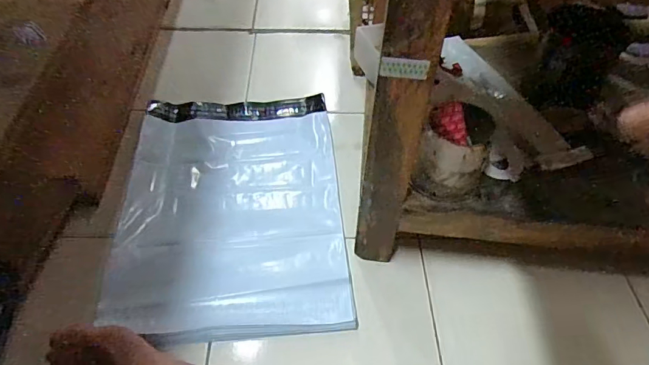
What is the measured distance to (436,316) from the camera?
0.629 metres

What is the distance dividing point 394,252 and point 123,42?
33.15 inches

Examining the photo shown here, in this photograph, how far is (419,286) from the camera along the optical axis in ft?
2.160

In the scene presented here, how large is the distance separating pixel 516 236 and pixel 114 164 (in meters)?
0.688

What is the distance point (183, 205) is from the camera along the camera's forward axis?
754 mm

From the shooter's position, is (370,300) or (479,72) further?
(479,72)

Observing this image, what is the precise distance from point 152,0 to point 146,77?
37.4 cm

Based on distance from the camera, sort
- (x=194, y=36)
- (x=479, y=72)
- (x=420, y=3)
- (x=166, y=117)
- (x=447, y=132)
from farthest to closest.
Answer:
(x=194, y=36) → (x=166, y=117) → (x=479, y=72) → (x=447, y=132) → (x=420, y=3)

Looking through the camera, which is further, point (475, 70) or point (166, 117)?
point (166, 117)

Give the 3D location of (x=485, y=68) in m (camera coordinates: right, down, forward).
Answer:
(0.274, -0.194, 0.779)

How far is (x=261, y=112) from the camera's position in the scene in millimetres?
894

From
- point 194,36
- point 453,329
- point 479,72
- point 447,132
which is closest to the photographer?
point 447,132

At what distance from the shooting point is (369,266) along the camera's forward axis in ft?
2.215

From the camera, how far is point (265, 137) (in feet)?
2.764

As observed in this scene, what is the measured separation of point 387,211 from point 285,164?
272 mm

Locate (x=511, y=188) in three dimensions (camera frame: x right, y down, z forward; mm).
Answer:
(247, 8, 601)

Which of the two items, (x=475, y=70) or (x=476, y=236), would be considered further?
(x=475, y=70)

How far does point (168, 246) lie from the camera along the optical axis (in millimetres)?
695

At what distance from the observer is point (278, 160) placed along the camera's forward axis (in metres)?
0.820

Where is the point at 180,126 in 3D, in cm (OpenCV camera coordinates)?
(-26.6, -10.3, 84.0)

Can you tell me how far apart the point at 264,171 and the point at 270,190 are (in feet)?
0.143

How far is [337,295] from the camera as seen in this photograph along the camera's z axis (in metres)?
0.643

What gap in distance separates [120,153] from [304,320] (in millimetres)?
492
